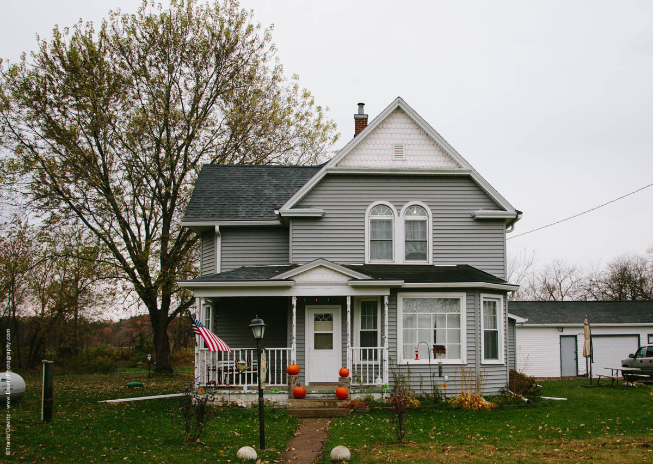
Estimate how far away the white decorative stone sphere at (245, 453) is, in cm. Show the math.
Edge pixels: (236, 453), (256, 453)
Actual size ≈ 30.6 cm
Size in pixels = 256 − 236 = 20 px
Focal length ≈ 600 px
Depth = focal length × actual size ÷ size in pixels = 600 × 30.6 ÷ 20 = 918.0 cm
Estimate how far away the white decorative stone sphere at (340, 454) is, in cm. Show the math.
Edge pixels: (330, 453), (350, 453)
Actual size ≈ 31.1 cm
Size in pixels = 350 − 330 = 20 px
Depth = focal length × actual size ÷ size in pixels = 600 × 31.1 ÷ 20 = 933.0 cm
